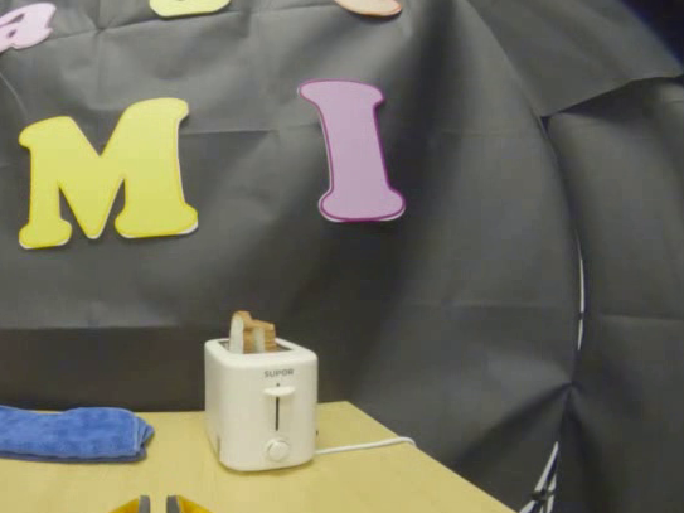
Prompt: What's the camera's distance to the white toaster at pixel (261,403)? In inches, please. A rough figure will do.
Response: That's 18 in.

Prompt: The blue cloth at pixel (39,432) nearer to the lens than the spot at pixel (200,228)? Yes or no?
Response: yes

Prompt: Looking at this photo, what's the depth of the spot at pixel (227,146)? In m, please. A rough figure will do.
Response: I'd estimate 0.72 m.

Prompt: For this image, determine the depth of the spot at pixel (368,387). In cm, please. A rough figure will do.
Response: Around 74 cm.

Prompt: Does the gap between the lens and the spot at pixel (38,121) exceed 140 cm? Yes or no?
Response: no

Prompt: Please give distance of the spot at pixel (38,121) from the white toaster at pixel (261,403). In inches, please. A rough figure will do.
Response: My estimate is 32 in.

